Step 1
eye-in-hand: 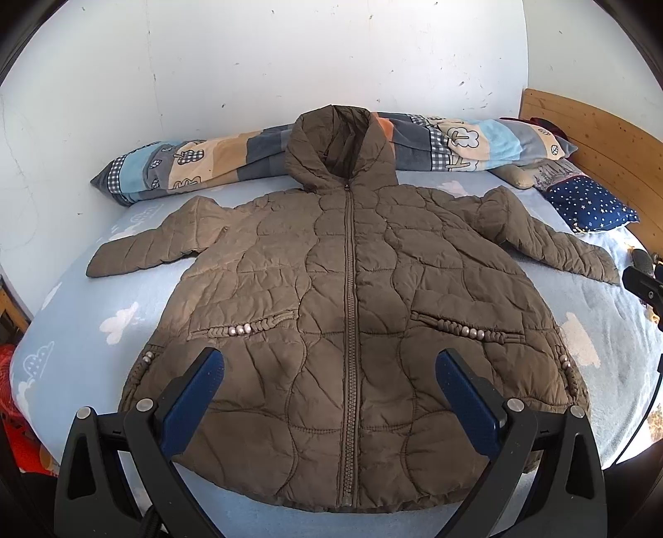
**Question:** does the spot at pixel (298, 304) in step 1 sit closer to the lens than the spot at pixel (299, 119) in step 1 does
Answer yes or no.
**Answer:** yes

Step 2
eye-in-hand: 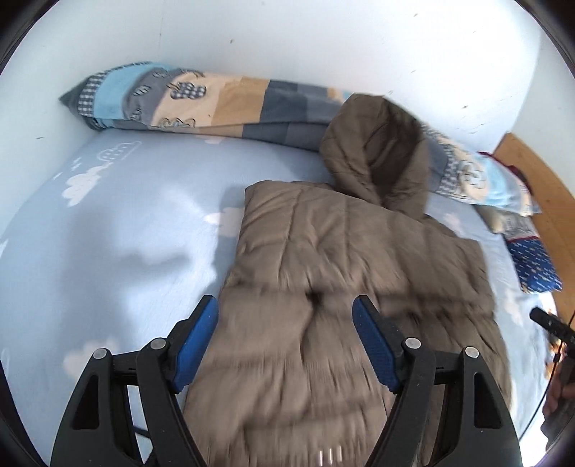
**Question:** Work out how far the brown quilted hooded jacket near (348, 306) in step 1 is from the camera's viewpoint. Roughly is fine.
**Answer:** roughly 275 mm

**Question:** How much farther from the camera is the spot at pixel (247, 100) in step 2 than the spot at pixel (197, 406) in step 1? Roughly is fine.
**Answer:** 410 mm

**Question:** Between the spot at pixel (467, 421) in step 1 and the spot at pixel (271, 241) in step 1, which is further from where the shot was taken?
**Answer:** the spot at pixel (271, 241) in step 1

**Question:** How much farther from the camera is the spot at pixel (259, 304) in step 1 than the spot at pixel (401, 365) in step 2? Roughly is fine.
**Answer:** 220 mm

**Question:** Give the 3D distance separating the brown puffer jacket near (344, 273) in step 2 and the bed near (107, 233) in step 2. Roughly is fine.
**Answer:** roughly 357 mm

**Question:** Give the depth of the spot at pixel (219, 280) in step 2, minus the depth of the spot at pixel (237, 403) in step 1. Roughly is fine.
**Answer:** 84 mm

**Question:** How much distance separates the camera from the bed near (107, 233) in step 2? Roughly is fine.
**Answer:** roughly 274 mm

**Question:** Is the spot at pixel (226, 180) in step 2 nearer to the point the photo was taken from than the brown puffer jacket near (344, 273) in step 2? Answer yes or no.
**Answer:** no

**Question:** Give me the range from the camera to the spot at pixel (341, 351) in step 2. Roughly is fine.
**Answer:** roughly 209 mm

